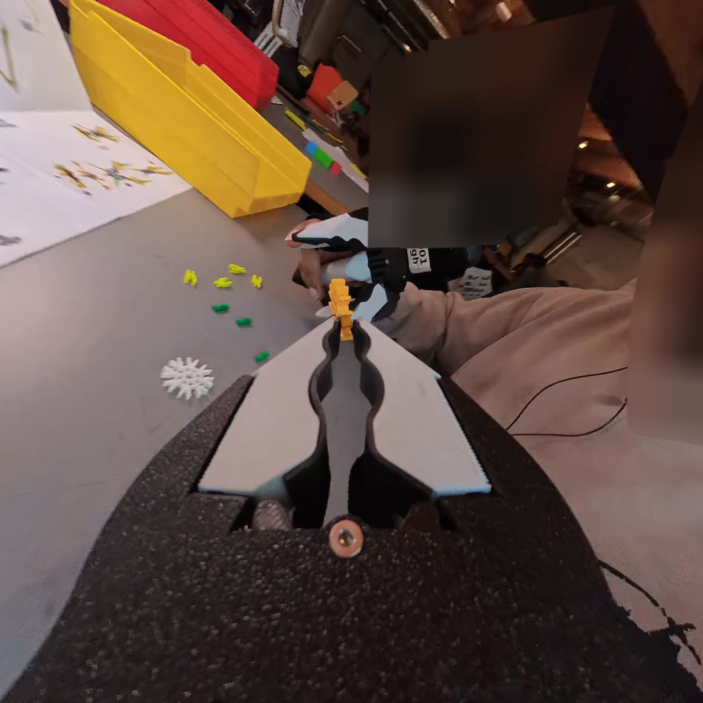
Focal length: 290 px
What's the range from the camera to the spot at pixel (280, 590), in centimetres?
It's roughly 4.6 cm from the lens.

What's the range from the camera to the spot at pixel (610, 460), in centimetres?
It's roughly 25.3 cm from the lens.

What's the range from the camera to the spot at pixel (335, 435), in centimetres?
It's roughly 30.9 cm from the lens.

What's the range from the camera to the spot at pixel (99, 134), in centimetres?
It's roughly 38.4 cm from the lens.

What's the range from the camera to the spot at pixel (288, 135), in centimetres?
It's roughly 79.9 cm from the lens.

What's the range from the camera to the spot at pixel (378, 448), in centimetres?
It's roughly 7.3 cm from the lens.

